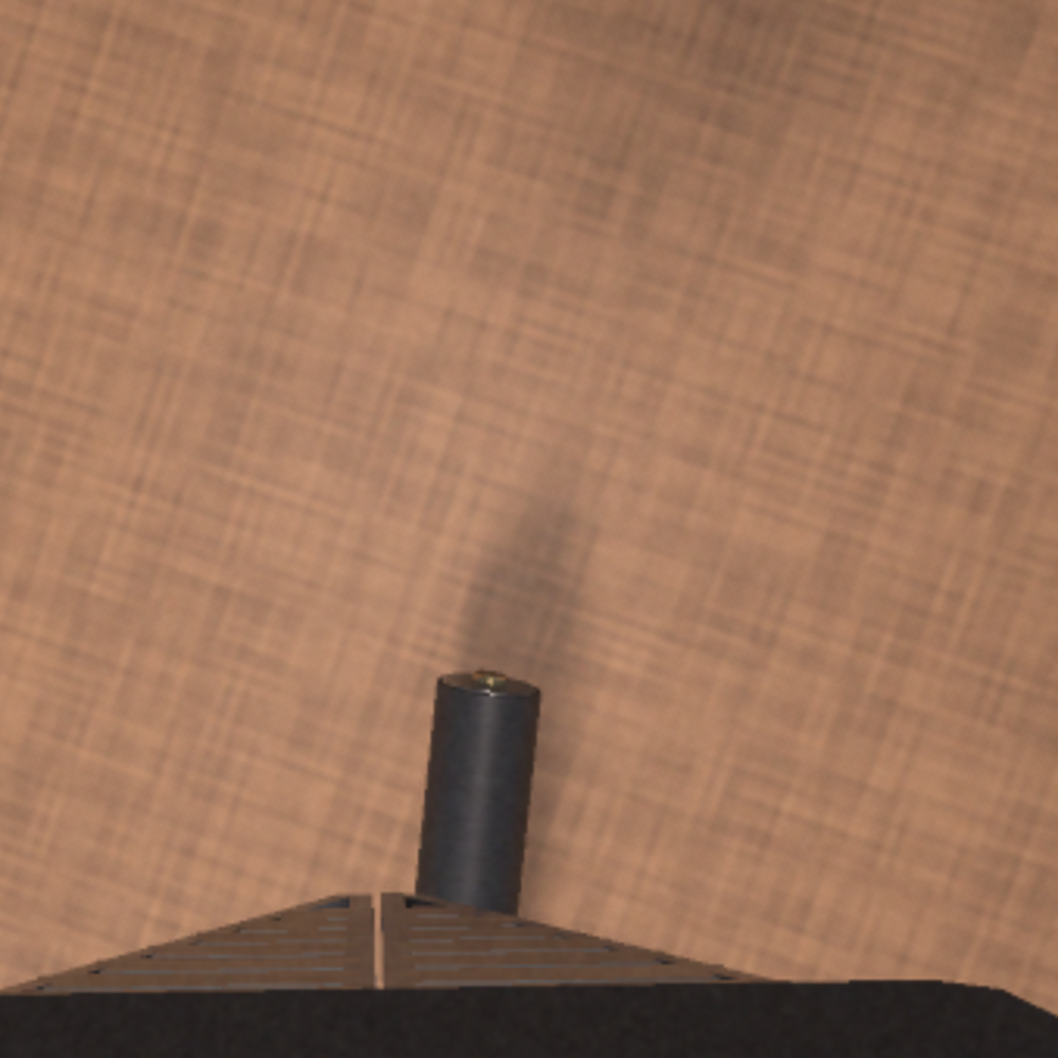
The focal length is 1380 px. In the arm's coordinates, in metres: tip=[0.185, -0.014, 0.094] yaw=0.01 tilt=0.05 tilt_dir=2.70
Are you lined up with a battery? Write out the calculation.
Battery: pixel (479, 791)
Going straight down, the gripper lands at: (389, 804)
Offset right in the image ≈ 0.013 m
Offset up in the image ≈ 0.006 m
Image right, in the arm's axes = (cos(yaw), sin(yaw)) = (cos(0.01), sin(0.01)) = (1.000, 0.010)
Image up, in the arm's axes = (-sin(yaw), cos(yaw)) = (-0.010, 1.000)
Move = offset right × image right + offset up × image up = 0.013 × (1.000, 0.010) + 0.006 × (-0.010, 1.000) = (0.013, 0.006) m
Goal = tip + move = (0.185, -0.014) + (0.013, 0.006) = (0.198, -0.008) m
Distance to move = √(0.013² + 0.006²) = 0.014 m
Lined up (within 0.02 m)? 0.014 < 0.02, so yes
